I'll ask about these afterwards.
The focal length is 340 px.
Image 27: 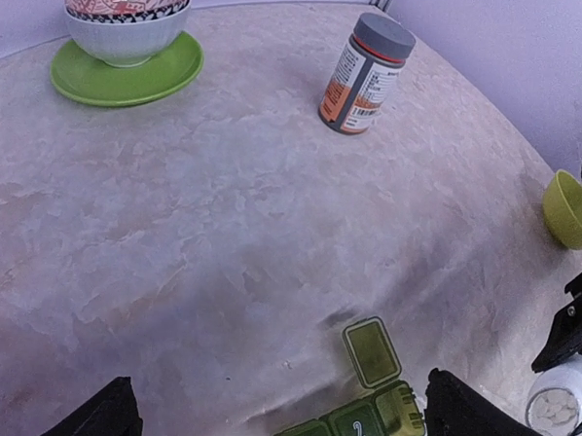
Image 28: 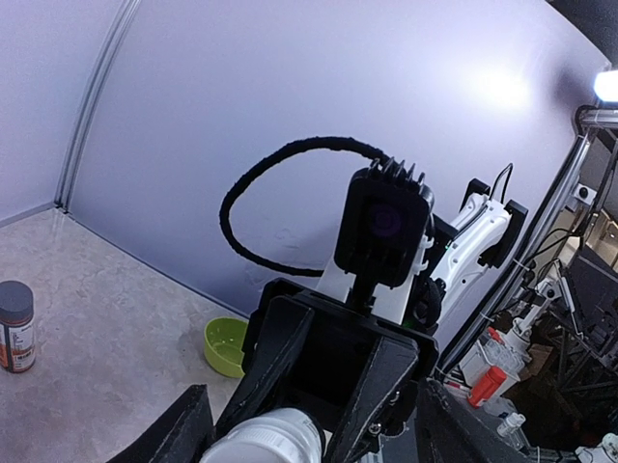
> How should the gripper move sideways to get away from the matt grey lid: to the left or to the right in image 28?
right
